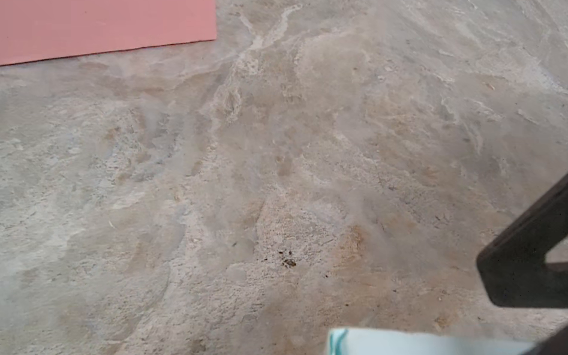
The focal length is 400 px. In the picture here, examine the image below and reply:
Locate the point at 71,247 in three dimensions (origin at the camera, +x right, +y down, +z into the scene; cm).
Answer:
(-9.8, 3.2, 19.5)

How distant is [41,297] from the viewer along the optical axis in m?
0.176

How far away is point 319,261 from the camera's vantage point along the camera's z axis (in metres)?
0.207

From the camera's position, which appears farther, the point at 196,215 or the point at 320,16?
the point at 320,16

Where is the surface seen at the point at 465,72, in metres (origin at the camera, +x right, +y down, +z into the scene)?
(0.163, -0.084, 0.371)

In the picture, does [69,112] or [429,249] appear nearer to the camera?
[429,249]

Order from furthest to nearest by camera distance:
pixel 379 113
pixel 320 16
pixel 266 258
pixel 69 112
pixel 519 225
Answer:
pixel 320 16 → pixel 379 113 → pixel 69 112 → pixel 266 258 → pixel 519 225

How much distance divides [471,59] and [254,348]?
33.7 centimetres

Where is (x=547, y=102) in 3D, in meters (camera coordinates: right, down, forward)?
(0.237, -0.061, 0.360)

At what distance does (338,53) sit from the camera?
13.98 inches

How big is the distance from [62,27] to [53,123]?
6.4 centimetres

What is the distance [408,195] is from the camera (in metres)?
0.252

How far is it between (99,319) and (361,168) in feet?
0.556

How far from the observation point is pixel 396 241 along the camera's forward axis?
22.4 centimetres

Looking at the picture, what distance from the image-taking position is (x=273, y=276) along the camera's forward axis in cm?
19.7

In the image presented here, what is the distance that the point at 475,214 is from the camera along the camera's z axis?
24.9 cm

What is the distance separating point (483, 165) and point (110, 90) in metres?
0.252

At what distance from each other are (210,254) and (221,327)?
1.51 inches

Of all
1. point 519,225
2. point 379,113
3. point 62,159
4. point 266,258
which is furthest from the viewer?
point 379,113

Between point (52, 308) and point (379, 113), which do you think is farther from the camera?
point (379, 113)

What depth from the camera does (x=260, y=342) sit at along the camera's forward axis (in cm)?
17.2

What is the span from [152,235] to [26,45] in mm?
149

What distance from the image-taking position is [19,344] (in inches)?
6.32
